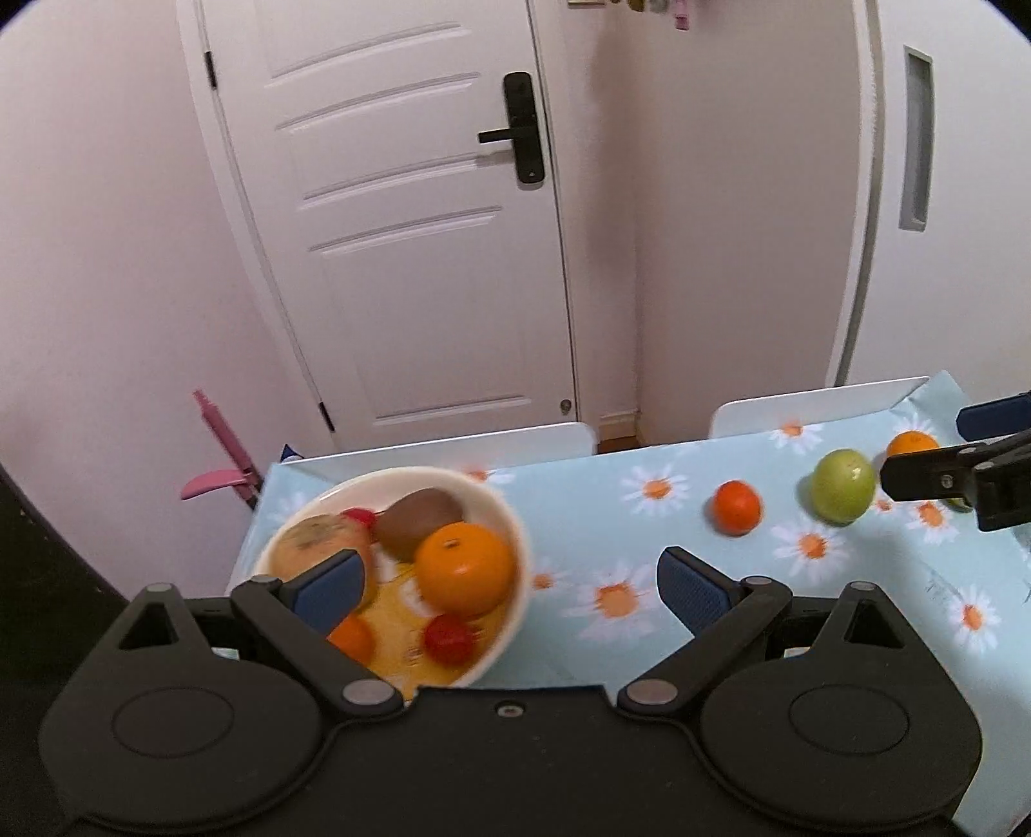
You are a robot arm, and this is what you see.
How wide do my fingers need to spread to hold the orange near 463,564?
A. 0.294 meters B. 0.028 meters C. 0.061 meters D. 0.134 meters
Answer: C
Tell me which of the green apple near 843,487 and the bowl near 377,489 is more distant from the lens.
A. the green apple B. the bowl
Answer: B
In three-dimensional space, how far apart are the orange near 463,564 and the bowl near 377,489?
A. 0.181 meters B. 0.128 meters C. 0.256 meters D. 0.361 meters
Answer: B
